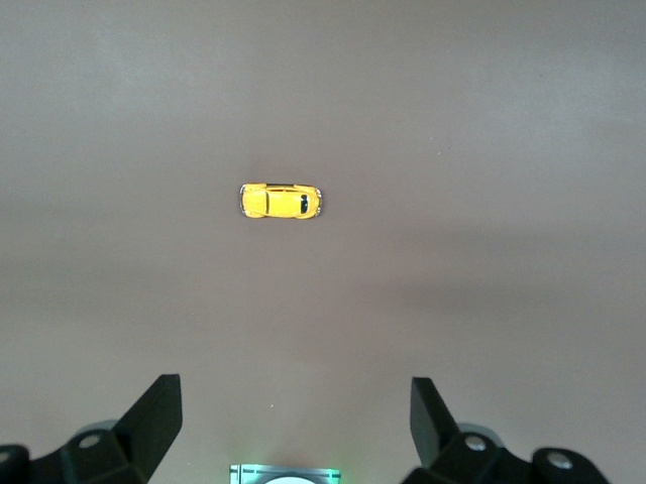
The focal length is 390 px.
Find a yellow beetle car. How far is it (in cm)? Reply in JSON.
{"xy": [279, 201], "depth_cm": 52.1}
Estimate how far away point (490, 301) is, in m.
0.60
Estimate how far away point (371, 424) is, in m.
0.66
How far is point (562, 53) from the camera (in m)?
0.51
